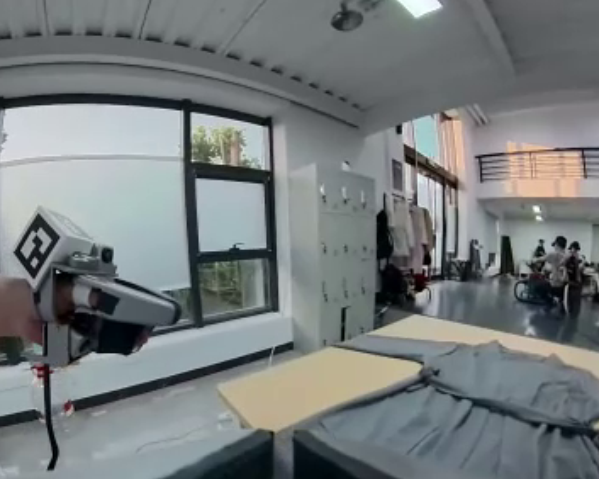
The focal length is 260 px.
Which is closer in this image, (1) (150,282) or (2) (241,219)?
(1) (150,282)

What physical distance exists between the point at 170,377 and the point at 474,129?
926.5cm

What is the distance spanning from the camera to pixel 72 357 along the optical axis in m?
0.188

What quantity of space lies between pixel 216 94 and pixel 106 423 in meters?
2.933

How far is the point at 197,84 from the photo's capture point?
2.161 m

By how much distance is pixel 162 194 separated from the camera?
2.193 metres

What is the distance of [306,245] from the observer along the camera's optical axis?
2.455m

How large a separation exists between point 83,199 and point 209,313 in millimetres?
1566

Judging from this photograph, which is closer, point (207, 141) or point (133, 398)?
point (133, 398)

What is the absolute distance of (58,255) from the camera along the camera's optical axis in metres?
0.183

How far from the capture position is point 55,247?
182 millimetres

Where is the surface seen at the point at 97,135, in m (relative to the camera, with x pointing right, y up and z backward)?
(-1.701, 1.009, -1.880)

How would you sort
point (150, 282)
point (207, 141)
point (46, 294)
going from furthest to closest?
point (207, 141) → point (150, 282) → point (46, 294)

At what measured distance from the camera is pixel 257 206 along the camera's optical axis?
9.200 feet

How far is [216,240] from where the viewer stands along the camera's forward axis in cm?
249.3

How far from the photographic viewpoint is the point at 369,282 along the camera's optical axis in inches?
109.63

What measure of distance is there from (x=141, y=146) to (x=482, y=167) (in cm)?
822.0

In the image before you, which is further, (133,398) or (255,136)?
(255,136)

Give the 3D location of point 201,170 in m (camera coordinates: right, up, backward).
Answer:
(-0.921, 0.685, -2.396)

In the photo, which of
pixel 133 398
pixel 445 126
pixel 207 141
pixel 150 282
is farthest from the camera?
pixel 445 126

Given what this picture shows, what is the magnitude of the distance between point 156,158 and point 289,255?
62.24 inches

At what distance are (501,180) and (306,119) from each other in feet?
21.178

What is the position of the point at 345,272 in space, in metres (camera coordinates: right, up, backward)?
(0.460, -0.320, -2.536)
